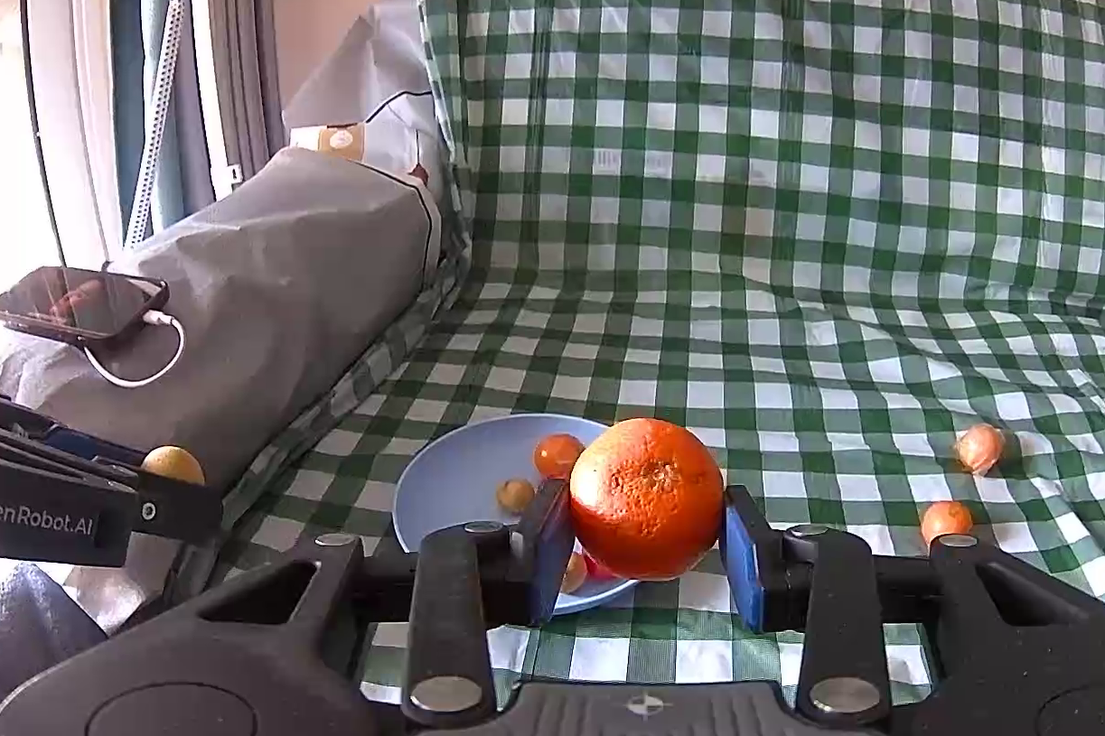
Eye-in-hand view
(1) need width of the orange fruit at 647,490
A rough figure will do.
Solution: 31 millimetres
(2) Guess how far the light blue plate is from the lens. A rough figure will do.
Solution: 471 millimetres
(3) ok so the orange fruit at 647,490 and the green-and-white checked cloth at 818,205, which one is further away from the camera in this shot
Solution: The green-and-white checked cloth
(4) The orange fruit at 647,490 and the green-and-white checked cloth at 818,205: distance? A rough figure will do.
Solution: 685 millimetres
